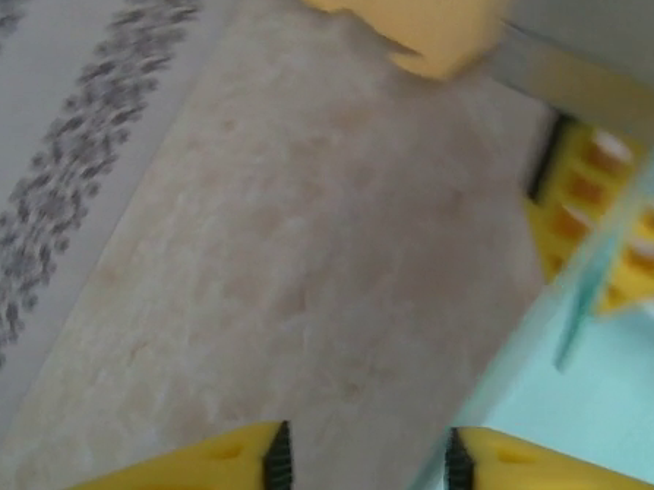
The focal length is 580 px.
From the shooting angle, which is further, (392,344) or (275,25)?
(275,25)

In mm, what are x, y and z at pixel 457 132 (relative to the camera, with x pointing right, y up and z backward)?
(98, 84, -426)

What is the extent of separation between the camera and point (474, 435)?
0.084 meters

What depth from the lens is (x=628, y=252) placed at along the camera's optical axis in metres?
0.150

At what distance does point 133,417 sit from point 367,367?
0.722ft

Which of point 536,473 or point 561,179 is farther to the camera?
point 561,179

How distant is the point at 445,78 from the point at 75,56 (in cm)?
32.7

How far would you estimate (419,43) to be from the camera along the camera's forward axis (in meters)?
0.462

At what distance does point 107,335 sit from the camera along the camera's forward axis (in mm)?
544

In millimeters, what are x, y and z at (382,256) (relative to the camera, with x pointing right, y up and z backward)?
(41, -9, -421)

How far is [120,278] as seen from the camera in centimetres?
56.4

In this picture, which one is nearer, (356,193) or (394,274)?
(394,274)

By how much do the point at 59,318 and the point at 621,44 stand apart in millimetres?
595

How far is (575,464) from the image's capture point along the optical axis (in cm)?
7.3

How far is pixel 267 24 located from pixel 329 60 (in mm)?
109

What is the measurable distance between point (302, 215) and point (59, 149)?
0.782 ft

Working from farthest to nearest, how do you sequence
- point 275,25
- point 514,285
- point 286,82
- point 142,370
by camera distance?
point 275,25, point 286,82, point 142,370, point 514,285

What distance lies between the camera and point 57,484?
507 millimetres

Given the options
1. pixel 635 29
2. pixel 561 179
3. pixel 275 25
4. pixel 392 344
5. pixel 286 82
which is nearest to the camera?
pixel 635 29

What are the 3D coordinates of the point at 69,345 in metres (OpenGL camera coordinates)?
(-0.246, -0.097, -0.567)

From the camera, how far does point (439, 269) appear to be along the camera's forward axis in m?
0.393

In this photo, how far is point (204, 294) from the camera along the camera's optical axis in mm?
500

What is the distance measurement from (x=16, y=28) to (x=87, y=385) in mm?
311
